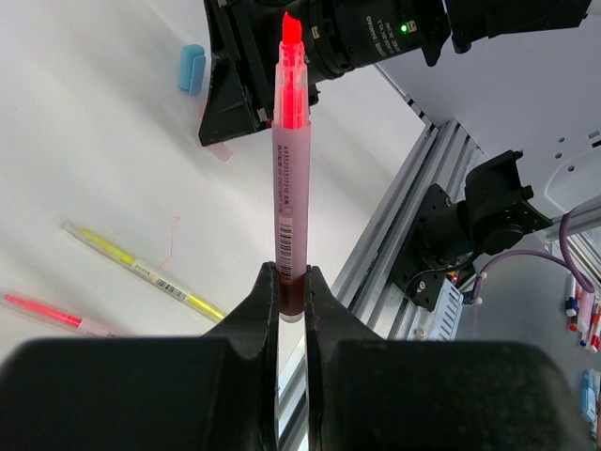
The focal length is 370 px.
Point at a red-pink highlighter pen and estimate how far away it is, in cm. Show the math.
Position in the image: (291, 127)
Endpoints: (273, 167), (309, 167)
Apparent size = 309 - 273 = 36 px
Real size ≈ 1.0 cm
Depth = focal length × real size / apparent size = 370 × 1.0 / 36 = 10.3 cm
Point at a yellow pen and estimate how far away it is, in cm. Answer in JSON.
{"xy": [138, 267], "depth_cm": 27.2}
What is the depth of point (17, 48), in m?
0.29
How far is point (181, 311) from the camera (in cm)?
28.2
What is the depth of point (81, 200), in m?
0.27
